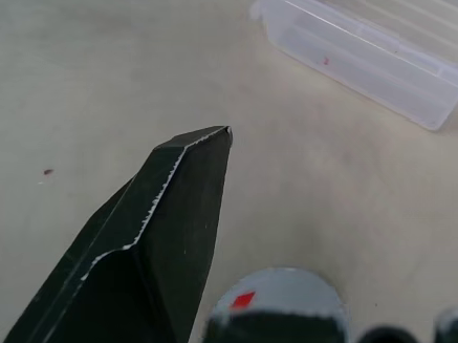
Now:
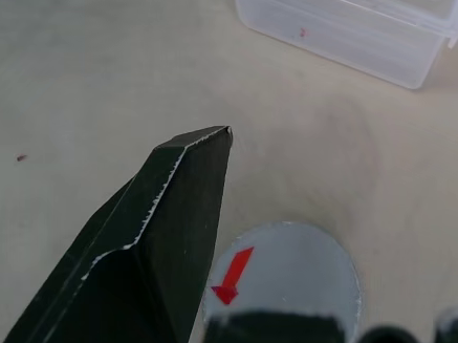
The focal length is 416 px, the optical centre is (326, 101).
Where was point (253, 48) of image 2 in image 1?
[275, 73]
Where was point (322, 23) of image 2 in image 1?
[346, 57]
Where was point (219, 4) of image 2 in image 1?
[247, 22]
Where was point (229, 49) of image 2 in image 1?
[251, 72]
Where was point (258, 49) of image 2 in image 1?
[280, 74]
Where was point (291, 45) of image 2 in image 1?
[315, 72]
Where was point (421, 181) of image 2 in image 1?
[432, 235]
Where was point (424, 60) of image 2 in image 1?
[449, 107]
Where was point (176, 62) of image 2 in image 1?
[197, 81]
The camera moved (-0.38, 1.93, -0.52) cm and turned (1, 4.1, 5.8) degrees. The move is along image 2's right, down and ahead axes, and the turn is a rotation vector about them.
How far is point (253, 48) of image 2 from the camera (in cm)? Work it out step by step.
In image 1: (275, 73)
Lens distortion: small
Corrected for the turn = (275, 73) rotated by (-1, -4.1, -5.8) degrees = (242, 87)
Shift in y = 87 - 48 = 39 px
Pixels from centre = 87 - 101 = -14 px
Depth = (focal length * move down - pixels from centre * move ahead) / shift = (416 * 1.93 - (-14) * (-0.52)) / 39 = (802.88 - 7.28) / 39 = 795.6 / 39 = 20.4 cm
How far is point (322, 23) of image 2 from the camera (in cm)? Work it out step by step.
In image 1: (346, 57)
Lens distortion: small
Corrected for the turn = (346, 57) rotated by (-1, -4.1, -5.8) degrees = (312, 64)
Shift in y = 64 - 23 = 41 px
Pixels from centre = 64 - 101 = -37 px
Depth = (focal length * move down - pixels from centre * move ahead) / shift = (416 * 1.93 - (-37) * (-0.52)) / 41 = (802.88 - 19.24) / 41 = 783.64 / 41 = 19.1 cm
